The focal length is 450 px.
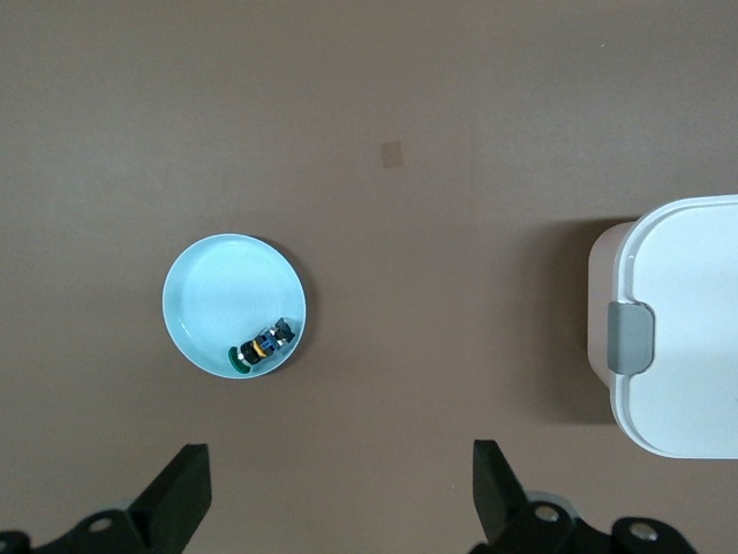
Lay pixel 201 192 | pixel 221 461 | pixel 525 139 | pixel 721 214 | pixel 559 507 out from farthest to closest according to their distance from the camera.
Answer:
1. pixel 221 461
2. pixel 201 192
3. pixel 525 139
4. pixel 721 214
5. pixel 559 507

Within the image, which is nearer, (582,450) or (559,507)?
(559,507)

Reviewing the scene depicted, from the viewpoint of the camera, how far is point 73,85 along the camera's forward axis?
21.74 inches

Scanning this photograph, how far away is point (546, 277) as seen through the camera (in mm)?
537

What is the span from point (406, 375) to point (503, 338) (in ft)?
0.424

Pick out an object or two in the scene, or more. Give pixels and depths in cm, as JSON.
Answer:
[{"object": "light blue plate", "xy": [220, 283], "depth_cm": 56.8}]

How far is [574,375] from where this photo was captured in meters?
0.551

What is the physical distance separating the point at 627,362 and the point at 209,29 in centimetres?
57.8

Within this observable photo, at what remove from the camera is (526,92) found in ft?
1.675

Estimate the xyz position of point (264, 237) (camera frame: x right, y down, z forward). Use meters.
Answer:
(-0.135, -0.056, 0.559)

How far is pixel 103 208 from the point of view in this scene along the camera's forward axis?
57.1cm

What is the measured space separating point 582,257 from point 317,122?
13.99 inches

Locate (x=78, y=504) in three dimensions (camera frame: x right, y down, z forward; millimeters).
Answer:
(-421, 319, 635)

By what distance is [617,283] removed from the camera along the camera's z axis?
392 millimetres

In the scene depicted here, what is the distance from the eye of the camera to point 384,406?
0.577m

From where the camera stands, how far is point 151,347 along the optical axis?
1.944 ft

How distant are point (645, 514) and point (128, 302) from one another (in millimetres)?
724
